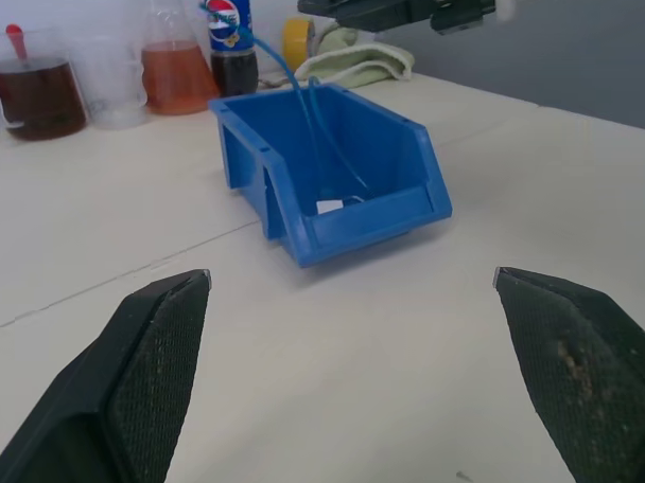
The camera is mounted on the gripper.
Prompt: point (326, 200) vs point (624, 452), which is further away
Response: point (326, 200)

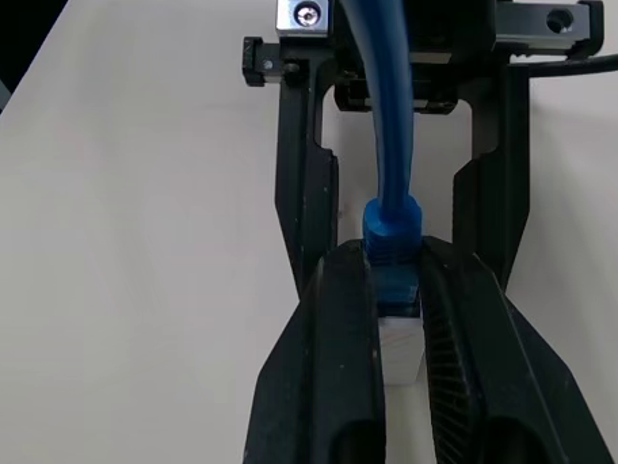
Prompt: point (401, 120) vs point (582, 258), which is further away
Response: point (582, 258)

